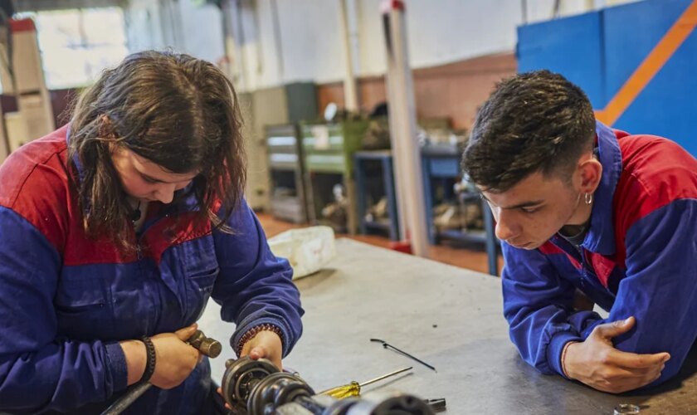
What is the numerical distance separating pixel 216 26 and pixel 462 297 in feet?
19.8

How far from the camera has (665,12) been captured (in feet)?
6.85

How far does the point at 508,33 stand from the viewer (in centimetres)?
364

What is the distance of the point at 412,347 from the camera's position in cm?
134

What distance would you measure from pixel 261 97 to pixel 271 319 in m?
4.88

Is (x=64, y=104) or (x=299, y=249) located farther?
(x=299, y=249)

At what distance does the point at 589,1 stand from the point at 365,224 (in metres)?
2.12

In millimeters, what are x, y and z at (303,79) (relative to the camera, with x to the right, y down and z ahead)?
(-406, -1150, 5844)

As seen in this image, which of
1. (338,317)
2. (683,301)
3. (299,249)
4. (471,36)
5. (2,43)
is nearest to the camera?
(683,301)

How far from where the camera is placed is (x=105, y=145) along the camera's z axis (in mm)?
931

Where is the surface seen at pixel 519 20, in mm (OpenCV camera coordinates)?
(927, -1017, 3541)

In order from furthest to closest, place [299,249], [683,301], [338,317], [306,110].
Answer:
[306,110], [299,249], [338,317], [683,301]

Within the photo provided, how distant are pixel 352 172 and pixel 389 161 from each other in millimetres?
542

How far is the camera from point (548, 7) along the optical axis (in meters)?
3.34

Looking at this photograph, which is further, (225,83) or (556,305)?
(556,305)

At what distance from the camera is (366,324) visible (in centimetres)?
152

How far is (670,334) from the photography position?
3.18 ft

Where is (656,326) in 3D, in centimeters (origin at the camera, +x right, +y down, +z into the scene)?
(45, 18, 96)

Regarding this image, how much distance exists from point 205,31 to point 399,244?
523 centimetres

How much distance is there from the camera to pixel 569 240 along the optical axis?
3.54ft

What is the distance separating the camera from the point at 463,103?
13.5 feet

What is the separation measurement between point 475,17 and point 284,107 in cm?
218

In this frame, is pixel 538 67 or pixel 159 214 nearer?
pixel 159 214
